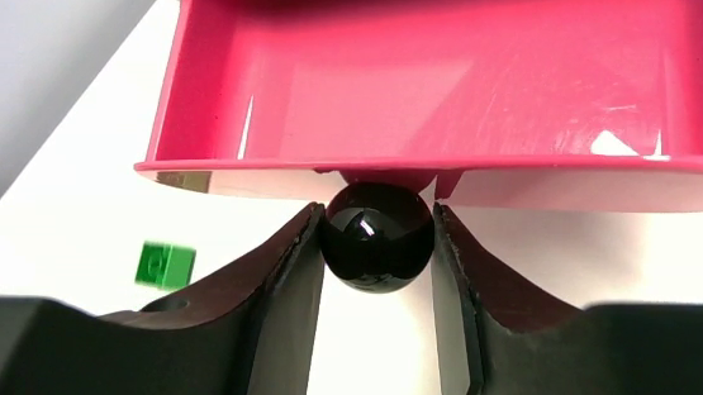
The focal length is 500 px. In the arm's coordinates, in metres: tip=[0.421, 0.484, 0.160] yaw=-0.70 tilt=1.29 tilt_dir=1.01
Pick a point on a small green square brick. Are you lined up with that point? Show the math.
Small green square brick: pixel (165, 265)
Where the gripper would land, going straight down: (379, 217)
Gap right in the picture ≈ -0.236 m
Gap up in the picture ≈ 0.018 m, ignoring height (the point only appears below the landing spot because of the viewpoint)
Picture right, in the arm's axes = (cos(yaw), sin(yaw)) = (cos(-0.70), sin(-0.70)) = (0.765, -0.644)
Picture up, in the arm's axes = (-sin(yaw), cos(yaw)) = (0.644, 0.765)
Move = gap right × picture right + gap up × picture up = -0.236 × (0.765, -0.644) + 0.018 × (0.644, 0.765) = (-0.169, 0.166) m
Goal = tip + move = (0.421, 0.484) + (-0.169, 0.166) = (0.252, 0.650) m
Distance to move = √((-0.169)² + 0.166²) = 0.237 m
Lined up (within 0.02 m)? 0.237 ≥ 0.02, so no
